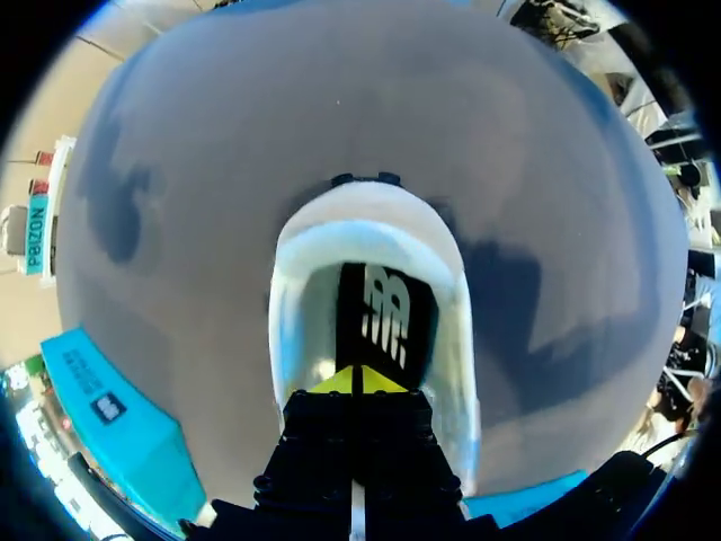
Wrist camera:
The camera is separated from the surface at (243, 150) by 164 mm.
The distance from the camera to the surface at (254, 381) is 189 mm.
The surface at (192, 325) has a depth from the camera of 187 mm.
Of the surface at (193, 370) and the surface at (231, 132), the shallower in depth is the surface at (231, 132).
In this image, the depth of the surface at (489, 96) is roughly 143 mm.
Relative to the camera, the surface at (217, 363) sits at a depth of 190 mm.
